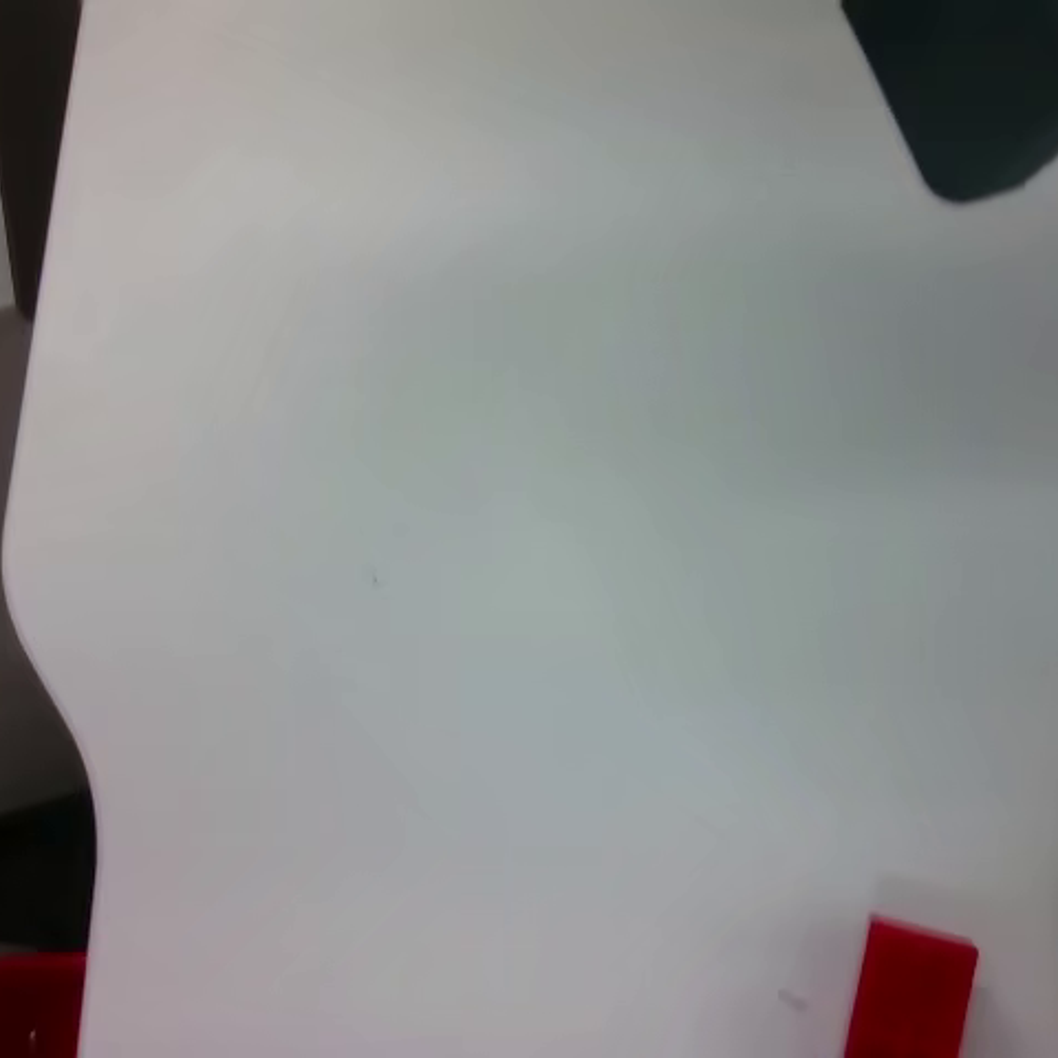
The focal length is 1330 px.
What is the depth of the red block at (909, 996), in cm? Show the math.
Physical size ≈ 1.6 cm
Opposite edges: (856, 985), (968, 1008)
Apparent size = sqrt((968 - 856)^2 + (1008 - 985)^2) = 114 px
Depth = focal length * physical size / apparent size = 1330 * 1.6 / 114 = 18.7 cm
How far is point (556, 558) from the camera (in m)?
0.234
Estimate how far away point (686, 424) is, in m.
0.244
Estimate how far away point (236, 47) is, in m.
0.287
